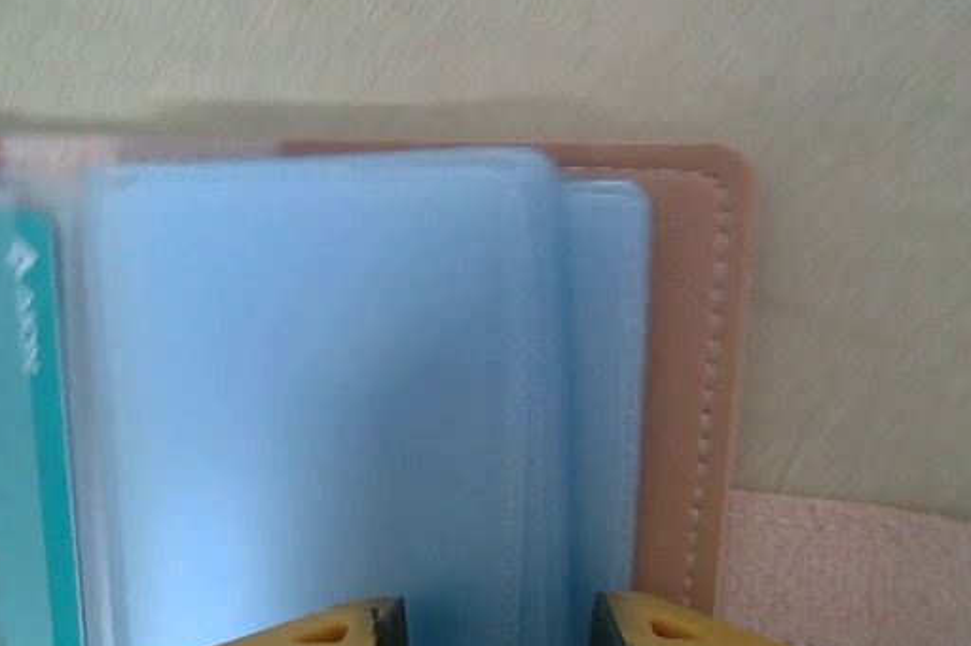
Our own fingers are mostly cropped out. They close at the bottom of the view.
The left/right gap between the gripper fingers and the card holder at (712, 364) measures 1 inch to the right.
To be aimed dead at the card holder at (712, 364), I should move in my camera view up.
